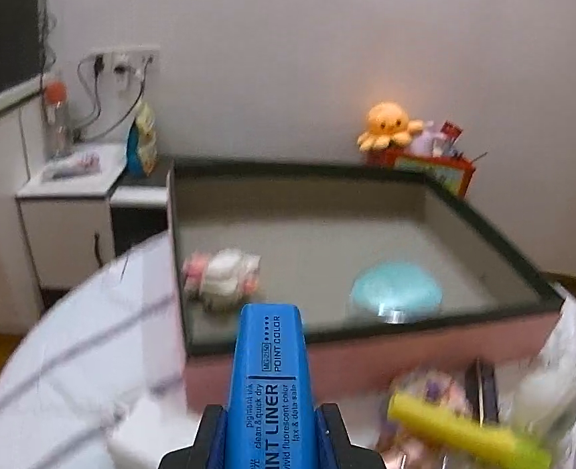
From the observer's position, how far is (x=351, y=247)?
0.394m

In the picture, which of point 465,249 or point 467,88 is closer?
point 465,249

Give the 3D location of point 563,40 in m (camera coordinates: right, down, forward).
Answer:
(1.079, -0.825, 1.240)

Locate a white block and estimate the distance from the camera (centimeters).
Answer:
[136, 439], 17.5 centimeters

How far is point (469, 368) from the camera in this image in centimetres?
26.3

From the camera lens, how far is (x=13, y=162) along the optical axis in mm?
1010

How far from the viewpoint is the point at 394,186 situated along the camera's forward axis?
0.454m

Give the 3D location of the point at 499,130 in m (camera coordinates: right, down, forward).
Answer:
(0.823, -0.439, 1.446)

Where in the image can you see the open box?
[511, 265]

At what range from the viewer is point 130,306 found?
287 millimetres

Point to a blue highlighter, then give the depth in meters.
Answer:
[271,453], 0.087 meters

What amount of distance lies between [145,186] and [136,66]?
437 millimetres

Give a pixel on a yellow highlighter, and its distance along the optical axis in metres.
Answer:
(467, 436), 0.182 metres

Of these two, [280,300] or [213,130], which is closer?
[280,300]

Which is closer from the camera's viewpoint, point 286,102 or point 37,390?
point 37,390

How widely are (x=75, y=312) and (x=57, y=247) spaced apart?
1.034m

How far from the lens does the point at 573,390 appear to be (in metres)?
0.185

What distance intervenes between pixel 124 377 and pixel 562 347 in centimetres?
36.3

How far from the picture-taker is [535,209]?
162.2cm

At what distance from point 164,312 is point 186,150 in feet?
4.023

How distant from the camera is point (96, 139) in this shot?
1348 mm
